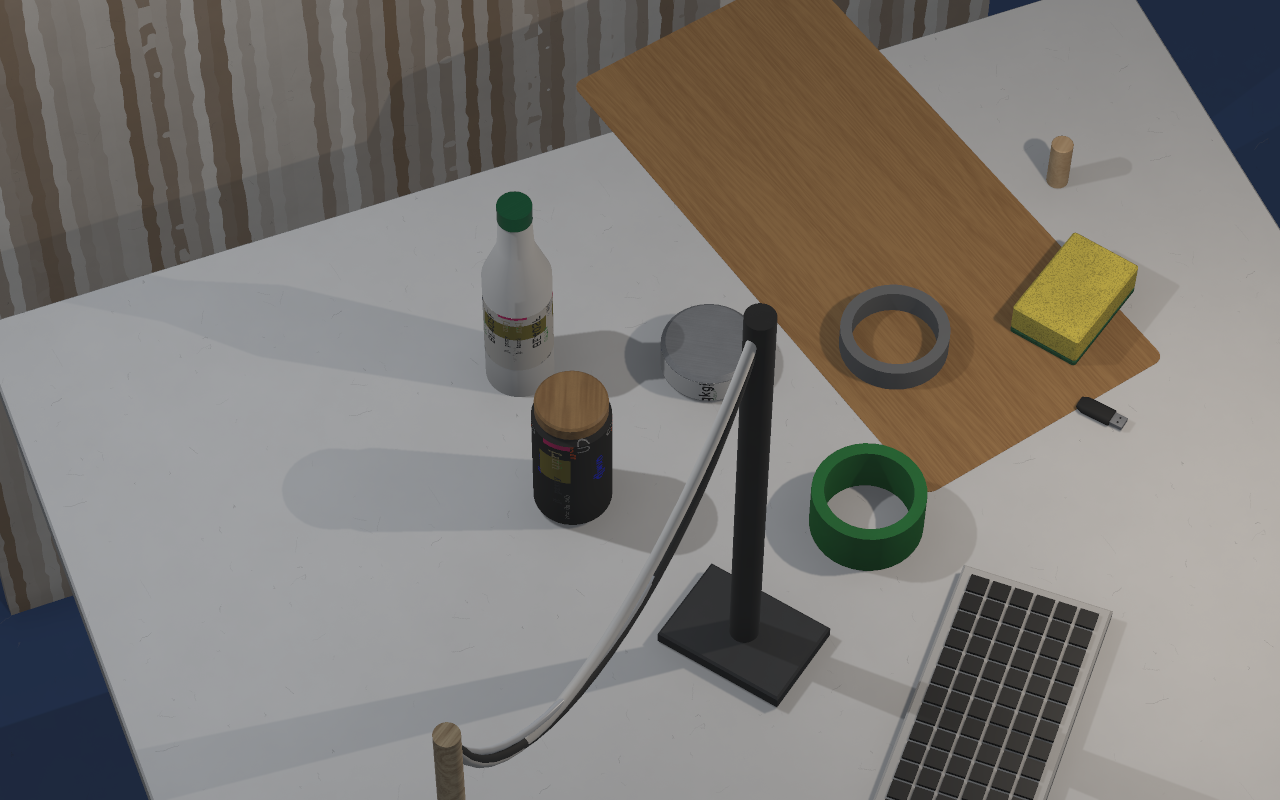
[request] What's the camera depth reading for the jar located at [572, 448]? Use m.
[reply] 3.09 meters
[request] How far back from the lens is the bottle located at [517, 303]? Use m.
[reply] 3.16 meters
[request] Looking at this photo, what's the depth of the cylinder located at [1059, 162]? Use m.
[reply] 3.37 meters
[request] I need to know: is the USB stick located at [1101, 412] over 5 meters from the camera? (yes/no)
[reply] No
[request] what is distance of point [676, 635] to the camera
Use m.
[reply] 3.11 meters
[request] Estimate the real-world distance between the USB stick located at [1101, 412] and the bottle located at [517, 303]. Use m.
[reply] 0.52 meters
